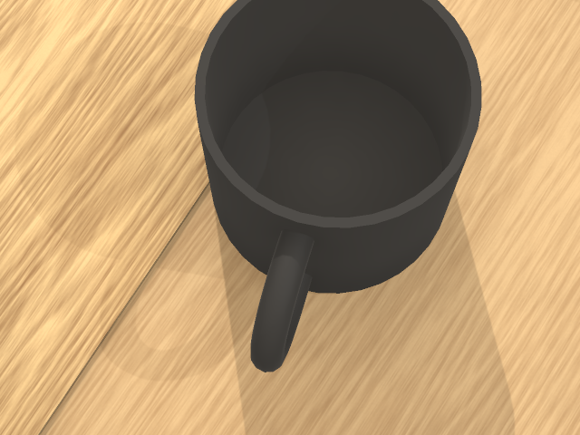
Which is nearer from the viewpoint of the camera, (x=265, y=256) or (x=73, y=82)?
(x=265, y=256)

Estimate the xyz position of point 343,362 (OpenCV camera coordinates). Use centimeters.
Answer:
(1.8, 4.8, 41.0)

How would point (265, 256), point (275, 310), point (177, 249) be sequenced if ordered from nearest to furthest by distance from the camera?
point (275, 310), point (265, 256), point (177, 249)

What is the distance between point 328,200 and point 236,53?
0.211 ft

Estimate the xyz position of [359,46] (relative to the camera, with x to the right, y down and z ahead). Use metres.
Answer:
(0.023, -0.057, 0.413)

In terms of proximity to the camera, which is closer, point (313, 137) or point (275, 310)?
point (275, 310)

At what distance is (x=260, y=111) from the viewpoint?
430mm

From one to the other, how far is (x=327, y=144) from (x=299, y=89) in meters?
0.02

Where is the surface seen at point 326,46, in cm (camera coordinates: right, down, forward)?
(1.2, -5.7, 41.6)

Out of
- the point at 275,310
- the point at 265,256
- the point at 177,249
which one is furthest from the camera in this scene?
the point at 177,249

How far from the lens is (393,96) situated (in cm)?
43.1

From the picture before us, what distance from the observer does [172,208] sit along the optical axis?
0.42m

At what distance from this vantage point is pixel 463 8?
1.473 feet

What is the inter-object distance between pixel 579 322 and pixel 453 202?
5.8cm

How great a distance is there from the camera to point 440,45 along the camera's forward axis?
0.38 metres

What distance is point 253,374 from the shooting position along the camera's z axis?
0.41 m

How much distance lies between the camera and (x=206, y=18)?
0.45 m

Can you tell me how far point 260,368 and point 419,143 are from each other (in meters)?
0.11

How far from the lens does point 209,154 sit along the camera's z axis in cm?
35.1

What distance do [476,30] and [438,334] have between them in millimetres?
113

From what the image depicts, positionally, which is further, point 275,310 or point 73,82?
point 73,82

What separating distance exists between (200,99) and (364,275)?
8.3 centimetres

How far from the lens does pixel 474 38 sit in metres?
0.45
